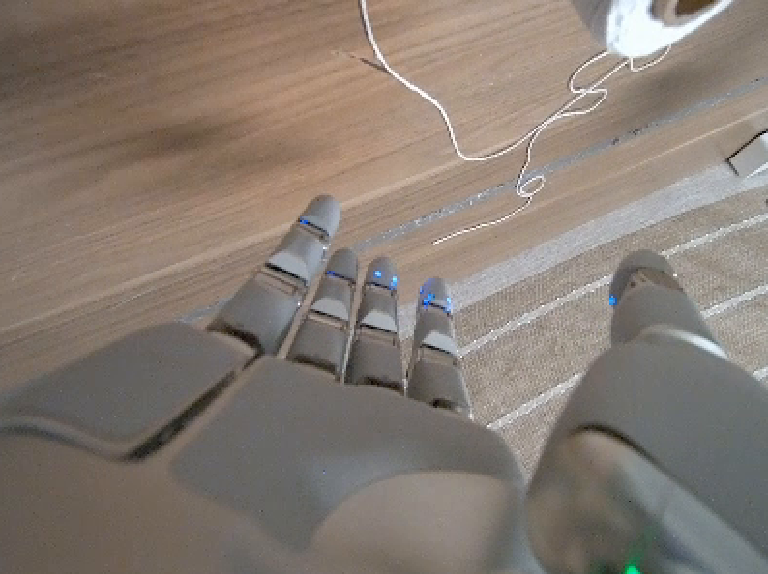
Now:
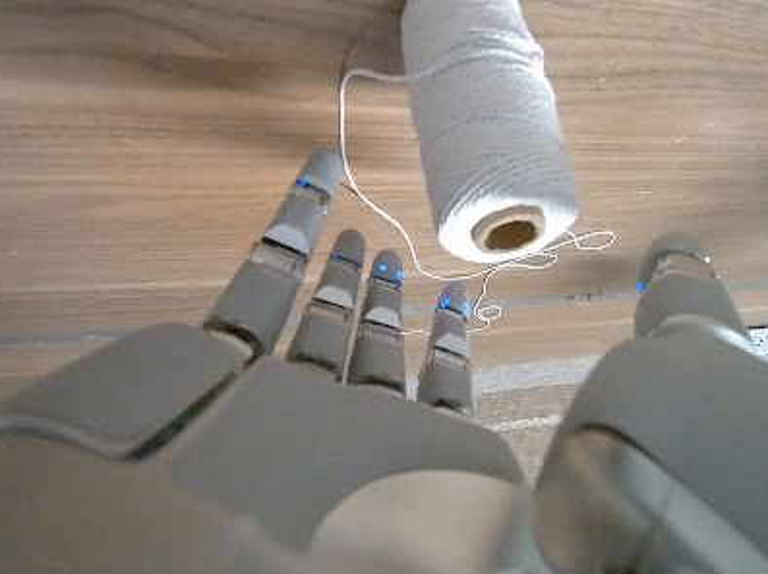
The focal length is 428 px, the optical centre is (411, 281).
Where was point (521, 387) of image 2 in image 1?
[568, 257]
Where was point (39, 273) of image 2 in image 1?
[53, 291]
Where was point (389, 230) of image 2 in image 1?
[426, 113]
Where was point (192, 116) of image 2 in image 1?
[166, 9]
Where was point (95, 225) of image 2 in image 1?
[94, 211]
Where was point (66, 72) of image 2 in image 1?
out of view
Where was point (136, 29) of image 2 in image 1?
out of view
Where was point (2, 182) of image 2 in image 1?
out of view
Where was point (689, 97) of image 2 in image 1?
out of view
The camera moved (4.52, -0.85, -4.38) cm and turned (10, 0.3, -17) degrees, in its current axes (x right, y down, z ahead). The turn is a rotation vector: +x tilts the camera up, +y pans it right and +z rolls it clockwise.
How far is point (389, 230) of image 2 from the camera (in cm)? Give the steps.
Same point in image 1: (426, 113)
Lens distortion: small, but non-square pixels can throw off triangulation
Estimated depth ≈ 32.5 cm
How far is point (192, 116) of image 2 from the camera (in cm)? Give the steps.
Same point in image 1: (166, 9)
Lens distortion: small, but non-square pixels can throw off triangulation
Estimated depth ≈ 20.8 cm
